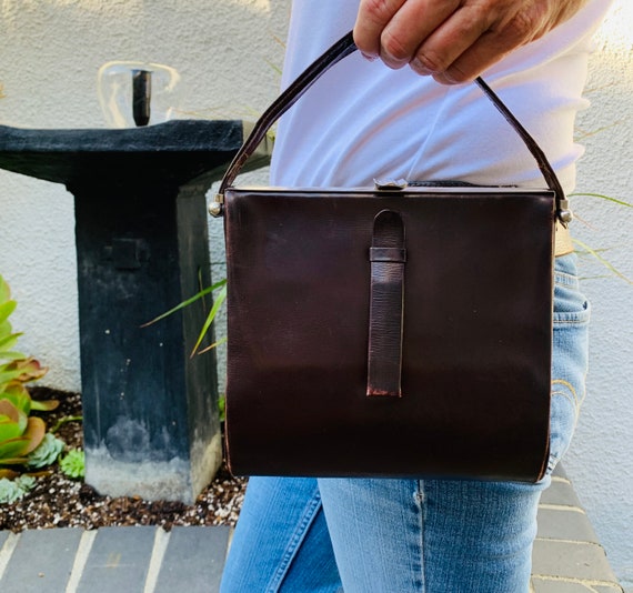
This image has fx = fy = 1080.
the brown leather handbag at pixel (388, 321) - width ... 21.2cm.
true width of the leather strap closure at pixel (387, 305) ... 2.0cm.
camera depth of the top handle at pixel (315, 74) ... 70.2cm.
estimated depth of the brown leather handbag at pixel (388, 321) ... 68.5cm.
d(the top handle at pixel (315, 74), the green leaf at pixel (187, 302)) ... 73.2cm.
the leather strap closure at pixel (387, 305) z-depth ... 68.5cm.
